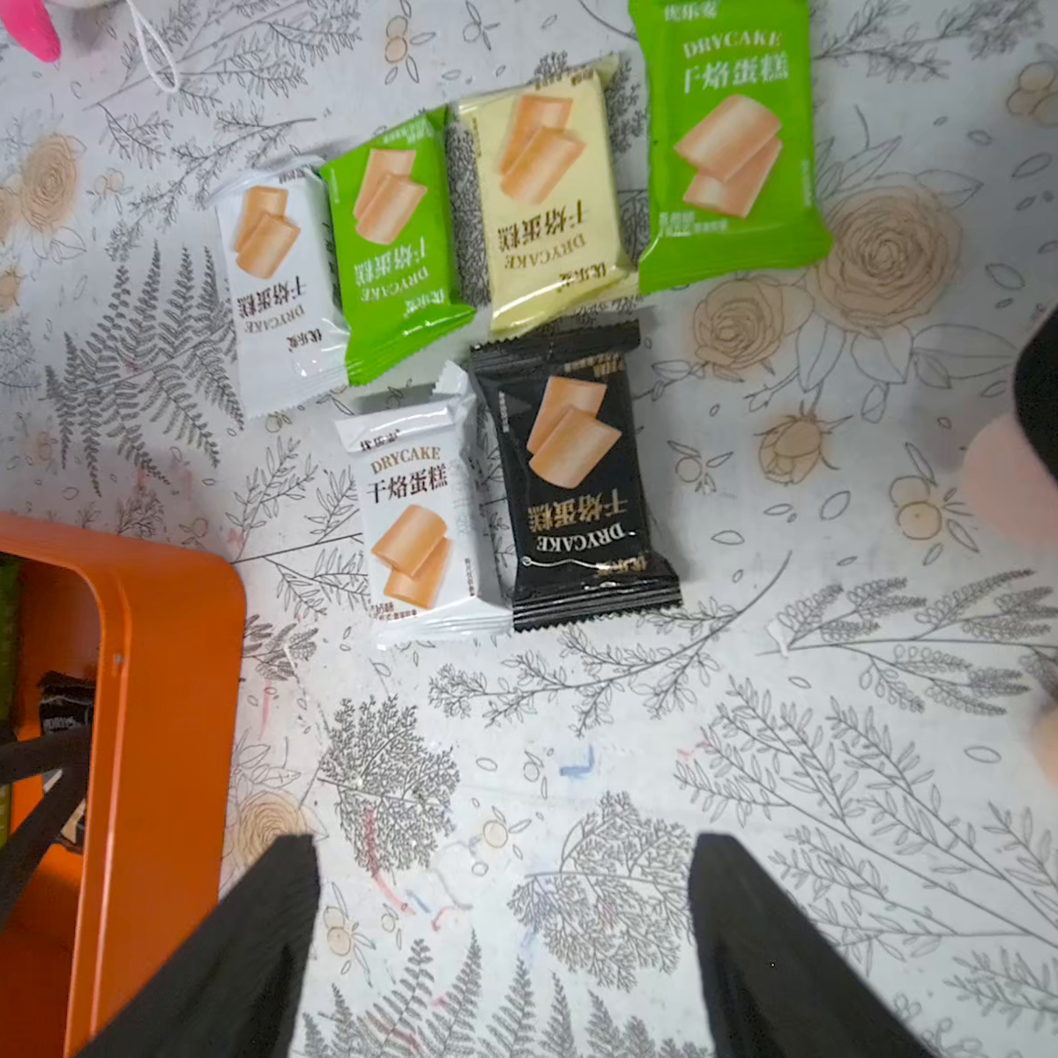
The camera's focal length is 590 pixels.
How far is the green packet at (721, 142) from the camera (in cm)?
16.0
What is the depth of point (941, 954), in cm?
16.3
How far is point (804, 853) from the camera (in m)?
0.17
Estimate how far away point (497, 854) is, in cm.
20.8
